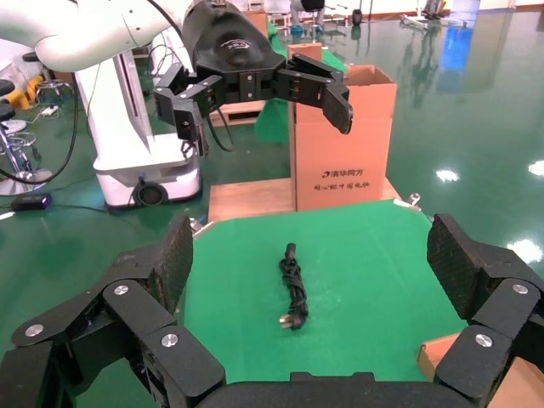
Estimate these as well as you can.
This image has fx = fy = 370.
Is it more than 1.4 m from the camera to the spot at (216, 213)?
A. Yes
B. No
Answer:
A
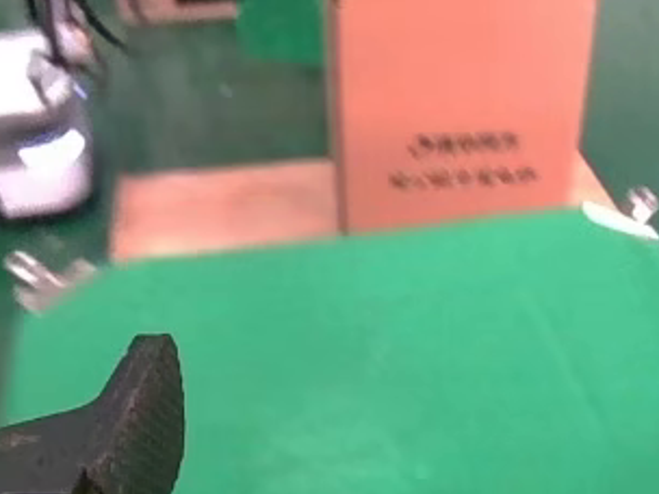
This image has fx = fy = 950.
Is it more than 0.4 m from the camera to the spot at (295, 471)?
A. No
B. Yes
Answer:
B
